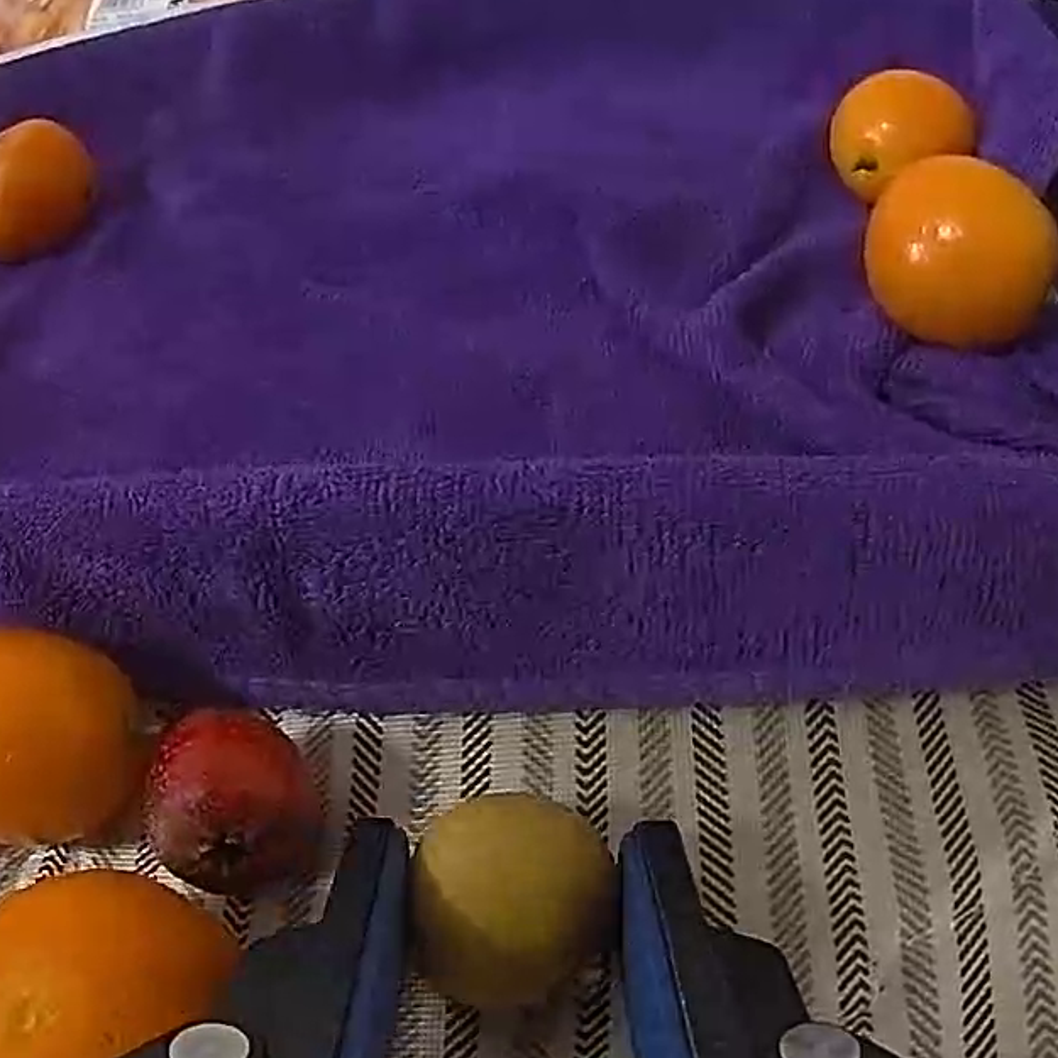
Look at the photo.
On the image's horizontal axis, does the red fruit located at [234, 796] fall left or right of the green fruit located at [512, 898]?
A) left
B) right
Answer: A) left
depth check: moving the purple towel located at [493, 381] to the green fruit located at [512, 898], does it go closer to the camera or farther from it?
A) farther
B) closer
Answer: B) closer
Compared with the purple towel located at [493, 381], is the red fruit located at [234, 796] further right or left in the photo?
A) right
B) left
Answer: B) left
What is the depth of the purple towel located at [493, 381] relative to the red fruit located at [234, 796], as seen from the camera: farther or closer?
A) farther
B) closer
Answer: A) farther
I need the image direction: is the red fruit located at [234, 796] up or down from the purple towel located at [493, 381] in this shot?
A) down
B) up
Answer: A) down
